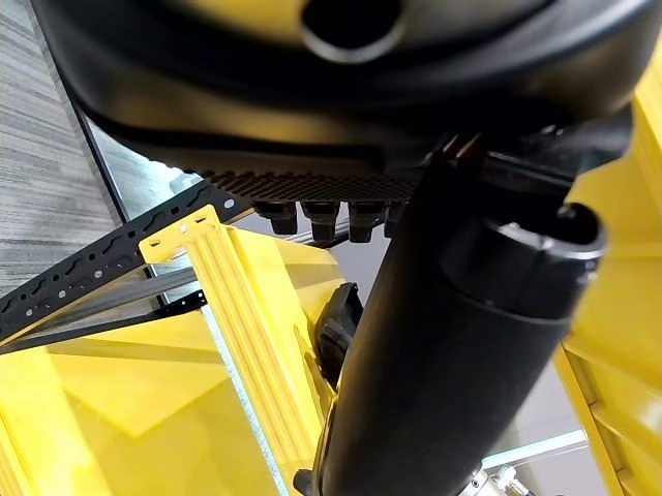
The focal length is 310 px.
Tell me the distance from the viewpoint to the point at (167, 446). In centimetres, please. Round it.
57 cm
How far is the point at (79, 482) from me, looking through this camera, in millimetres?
402 mm
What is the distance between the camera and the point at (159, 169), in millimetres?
1051 mm
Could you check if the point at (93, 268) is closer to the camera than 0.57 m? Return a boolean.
true
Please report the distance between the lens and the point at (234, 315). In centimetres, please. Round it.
28 cm
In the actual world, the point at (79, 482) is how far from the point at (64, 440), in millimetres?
57 mm
